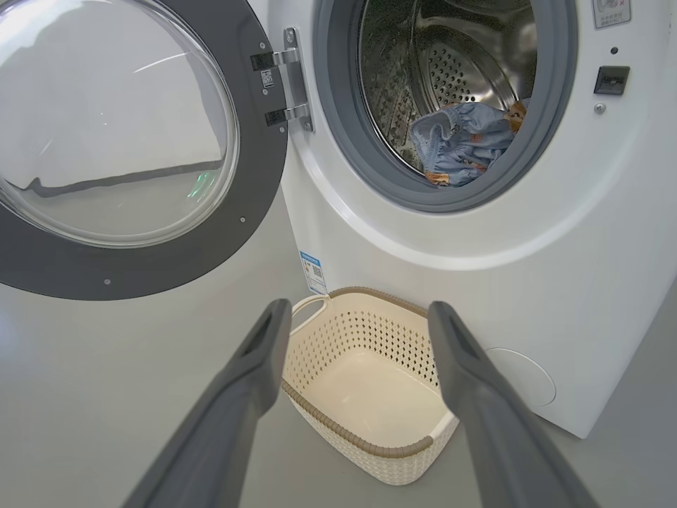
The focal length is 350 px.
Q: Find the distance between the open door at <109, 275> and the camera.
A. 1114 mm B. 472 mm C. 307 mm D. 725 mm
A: B.
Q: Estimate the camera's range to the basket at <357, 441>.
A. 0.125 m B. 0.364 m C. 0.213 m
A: B.
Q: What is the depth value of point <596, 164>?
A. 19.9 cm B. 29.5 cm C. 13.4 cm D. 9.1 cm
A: B.
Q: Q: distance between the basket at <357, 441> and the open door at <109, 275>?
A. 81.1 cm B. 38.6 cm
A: B.
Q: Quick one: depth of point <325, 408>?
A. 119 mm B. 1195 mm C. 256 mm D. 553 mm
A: D.
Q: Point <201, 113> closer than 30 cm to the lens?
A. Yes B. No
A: B.
